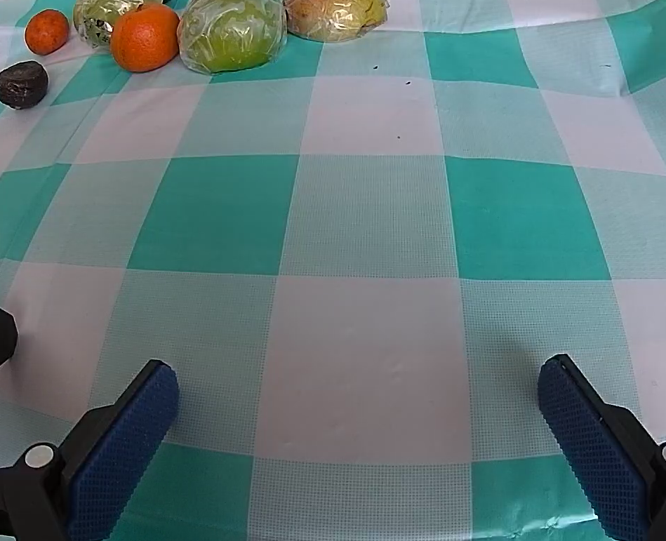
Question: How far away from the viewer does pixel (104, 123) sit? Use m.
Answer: Around 0.194 meters.

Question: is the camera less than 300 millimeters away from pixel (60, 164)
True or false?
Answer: True.

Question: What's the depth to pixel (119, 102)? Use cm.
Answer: Around 20.4 centimeters.

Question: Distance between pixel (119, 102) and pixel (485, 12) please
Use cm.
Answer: Around 22.2 centimeters.

